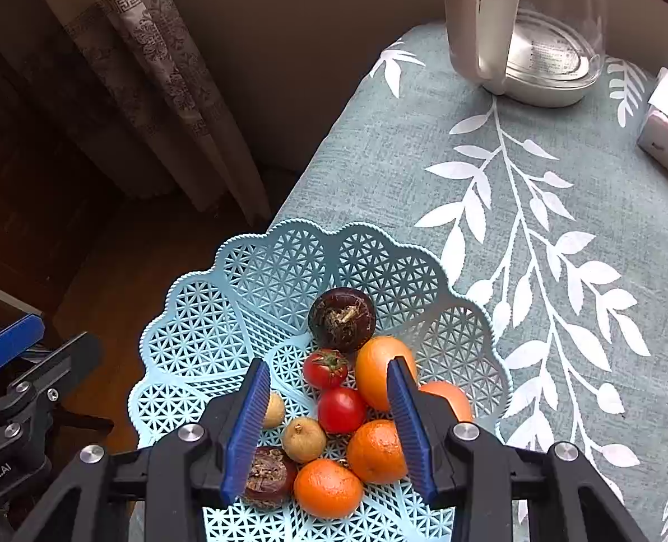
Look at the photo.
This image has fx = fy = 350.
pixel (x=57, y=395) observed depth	9.8 centimetres.
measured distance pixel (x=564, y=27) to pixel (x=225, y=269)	43.5 centimetres.
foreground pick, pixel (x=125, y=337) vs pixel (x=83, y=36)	Pixel (x=83, y=36).
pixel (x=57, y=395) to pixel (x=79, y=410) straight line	147.4 centimetres.
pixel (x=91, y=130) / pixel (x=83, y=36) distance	57.5 centimetres.
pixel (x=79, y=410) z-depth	107.5 centimetres.
